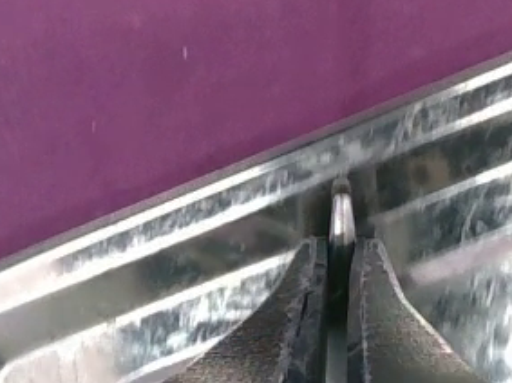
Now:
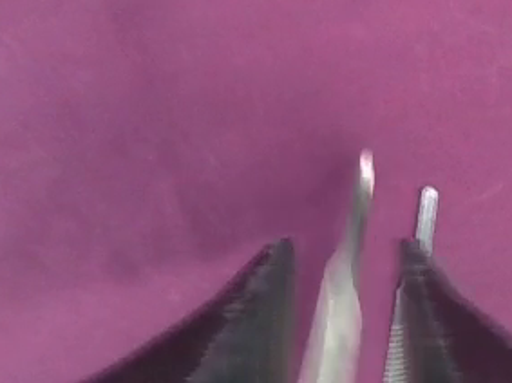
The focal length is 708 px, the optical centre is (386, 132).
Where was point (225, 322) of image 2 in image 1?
on the gripper
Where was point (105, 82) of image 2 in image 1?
out of view
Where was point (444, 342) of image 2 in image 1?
on the gripper
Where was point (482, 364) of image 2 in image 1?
on the gripper
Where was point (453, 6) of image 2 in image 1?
out of view
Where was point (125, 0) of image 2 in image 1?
out of view
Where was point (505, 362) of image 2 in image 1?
on the gripper
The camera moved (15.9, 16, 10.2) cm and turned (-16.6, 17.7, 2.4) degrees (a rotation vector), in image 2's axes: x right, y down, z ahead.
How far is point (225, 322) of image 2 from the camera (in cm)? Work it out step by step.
Same point in image 1: it moves with the camera, so can't triangulate
Depth by eye ≈ 9.8 cm
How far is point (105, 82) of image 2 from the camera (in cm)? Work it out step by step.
Same point in image 1: out of view, so can't triangulate
Depth by eye ≈ 15.1 cm
